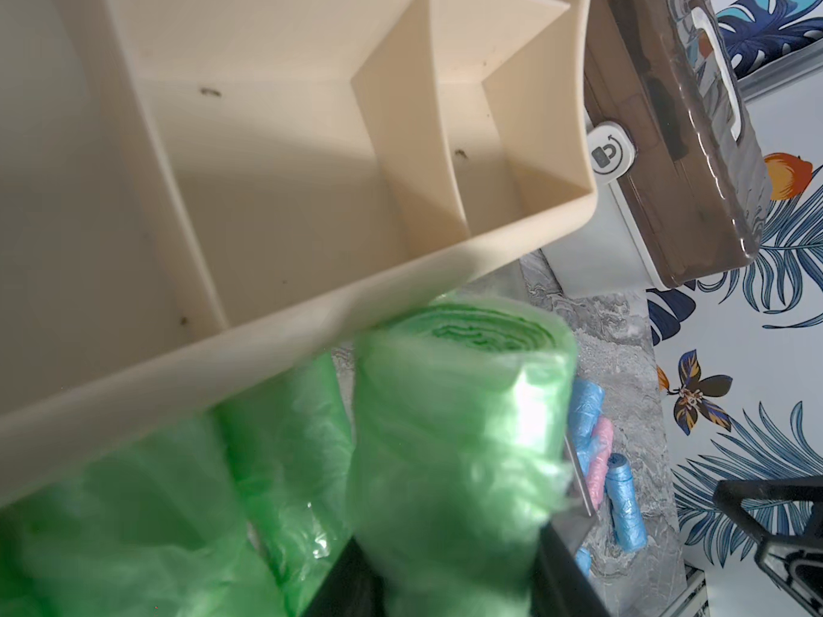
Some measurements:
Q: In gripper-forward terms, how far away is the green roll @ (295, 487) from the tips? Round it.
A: About 0.02m
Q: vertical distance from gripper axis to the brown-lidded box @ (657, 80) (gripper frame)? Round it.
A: 0.09m up
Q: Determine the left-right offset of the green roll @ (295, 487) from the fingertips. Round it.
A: 0.05m left
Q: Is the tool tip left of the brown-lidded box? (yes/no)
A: Yes
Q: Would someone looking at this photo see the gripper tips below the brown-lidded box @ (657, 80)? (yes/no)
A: Yes
